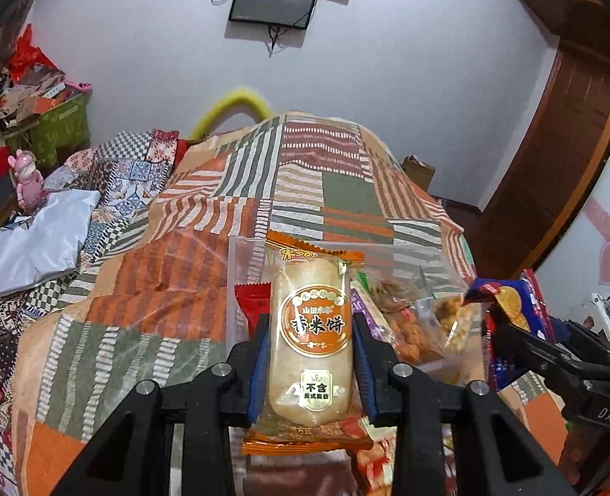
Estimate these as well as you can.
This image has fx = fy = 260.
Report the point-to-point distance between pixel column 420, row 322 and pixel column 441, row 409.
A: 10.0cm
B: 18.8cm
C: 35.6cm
B
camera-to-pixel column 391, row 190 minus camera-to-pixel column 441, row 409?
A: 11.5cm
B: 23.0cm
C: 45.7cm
C
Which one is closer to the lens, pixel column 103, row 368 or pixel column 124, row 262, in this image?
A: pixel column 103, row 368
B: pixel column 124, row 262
A
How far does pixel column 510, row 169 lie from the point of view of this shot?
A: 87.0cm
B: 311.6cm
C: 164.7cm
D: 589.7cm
C
